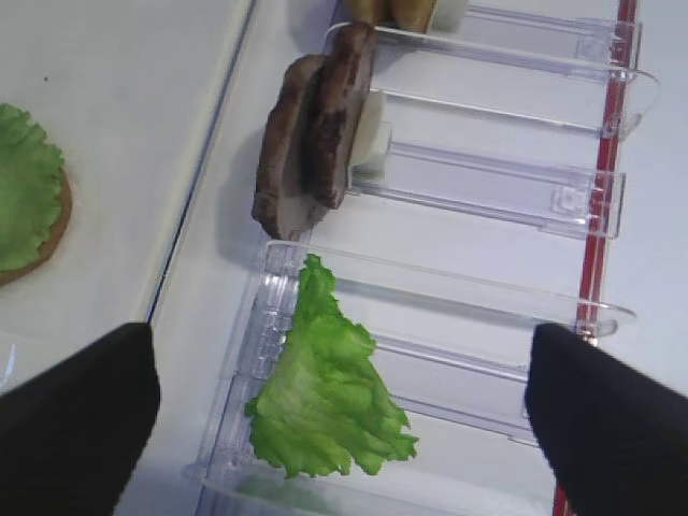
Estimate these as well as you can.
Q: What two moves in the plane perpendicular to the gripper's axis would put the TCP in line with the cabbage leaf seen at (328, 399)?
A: left: 0.7 centimetres and down: 6.3 centimetres
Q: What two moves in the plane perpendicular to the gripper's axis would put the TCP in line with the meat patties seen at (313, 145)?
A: left: 1.4 centimetres and up: 3.0 centimetres
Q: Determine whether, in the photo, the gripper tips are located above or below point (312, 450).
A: above
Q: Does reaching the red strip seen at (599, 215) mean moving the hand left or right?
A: right
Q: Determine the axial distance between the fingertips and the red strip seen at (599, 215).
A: 18.2 centimetres
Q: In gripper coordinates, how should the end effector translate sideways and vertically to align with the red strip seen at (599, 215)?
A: right: 14.3 centimetres and down: 2.1 centimetres
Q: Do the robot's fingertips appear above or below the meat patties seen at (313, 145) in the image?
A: below
